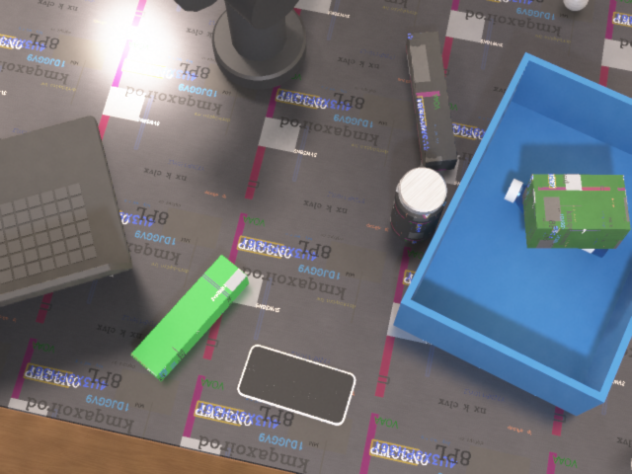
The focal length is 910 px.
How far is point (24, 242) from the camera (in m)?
1.224
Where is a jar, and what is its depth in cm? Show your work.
Position in the image: (418, 204)
Edge pixels: (395, 197), (440, 213)
Span in pixels = √((440 - 395)² + (213 - 197)²) = 48 px
Actual span ≈ 6.1 cm
Depth = focal length × actual span / span in pixels = 910 × 6.1 / 48 = 115.6 cm
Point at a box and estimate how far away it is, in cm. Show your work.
Position in the image: (191, 318)
Edge pixels: (145, 368), (236, 266)
Span in pixels = √((236 - 145)² + (368 - 266)²) = 137 px
Actual span ≈ 17.3 cm
Depth = focal length × actual span / span in pixels = 910 × 17.3 / 137 = 114.9 cm
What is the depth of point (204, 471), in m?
1.929
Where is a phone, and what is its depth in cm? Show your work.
Position in the image: (296, 384)
Edge pixels: (243, 368), (349, 401)
Span in pixels = √((349 - 243)² + (401 - 368)²) = 111 px
Actual span ≈ 14.2 cm
Depth = focal length × actual span / span in pixels = 910 × 14.2 / 111 = 116.4 cm
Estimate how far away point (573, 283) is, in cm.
121.3
